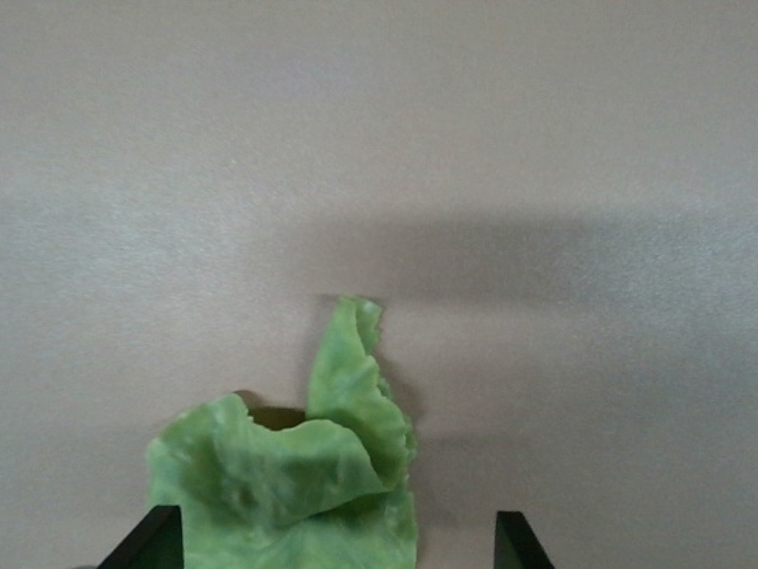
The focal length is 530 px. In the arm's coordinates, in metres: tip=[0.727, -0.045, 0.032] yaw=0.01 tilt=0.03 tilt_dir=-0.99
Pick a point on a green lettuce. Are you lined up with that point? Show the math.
Green lettuce: pixel (295, 535)
Spot straight below the gripper: (342, 508)
Gap right in the image ≈ -0.018 m
Gap up in the image ≈ -0.016 m
Image right, in the arm's axes = (cos(yaw), sin(yaw)) = (cos(0.01), sin(0.01)) = (1.000, 0.010)
Image up, in the arm's axes = (-sin(yaw), cos(yaw)) = (-0.010, 1.000)
Move = gap right · image right + gap up · image up = -0.018 · (1.000, 0.010) + (-0.016) · (-0.010, 1.000) = (-0.018, -0.016) m
Target = tip + move = (0.727, -0.045) + (-0.018, -0.016) = (0.709, -0.061) m
Distance to move = √((-0.018)² + (-0.016)²) = 0.024 m
Lined up (within 0.02 m)? 0.024 ≥ 0.02, so no
